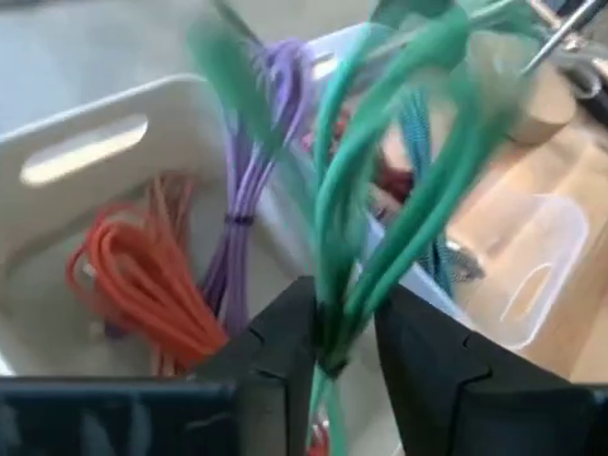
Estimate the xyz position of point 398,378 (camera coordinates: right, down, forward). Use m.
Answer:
(0.020, 0.031, 0.084)

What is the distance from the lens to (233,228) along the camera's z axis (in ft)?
0.66

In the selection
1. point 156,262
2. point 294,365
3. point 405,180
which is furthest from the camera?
point 405,180

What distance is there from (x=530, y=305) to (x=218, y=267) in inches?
9.92

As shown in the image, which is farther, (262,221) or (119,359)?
(262,221)

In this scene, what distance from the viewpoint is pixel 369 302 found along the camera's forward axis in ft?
0.32

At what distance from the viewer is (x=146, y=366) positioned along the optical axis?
203 mm

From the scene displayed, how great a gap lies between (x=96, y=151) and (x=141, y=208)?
0.05m

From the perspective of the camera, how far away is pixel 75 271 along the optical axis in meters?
0.19

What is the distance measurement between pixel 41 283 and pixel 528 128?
0.44 m

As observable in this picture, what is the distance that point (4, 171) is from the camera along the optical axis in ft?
0.54

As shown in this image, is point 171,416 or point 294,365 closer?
point 171,416

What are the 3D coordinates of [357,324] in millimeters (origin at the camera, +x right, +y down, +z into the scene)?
(13, 23, 98)

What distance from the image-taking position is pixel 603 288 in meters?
0.36

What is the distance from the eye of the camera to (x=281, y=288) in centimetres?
24.6

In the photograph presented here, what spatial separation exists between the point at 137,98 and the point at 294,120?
0.07 meters

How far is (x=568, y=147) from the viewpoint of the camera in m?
0.46
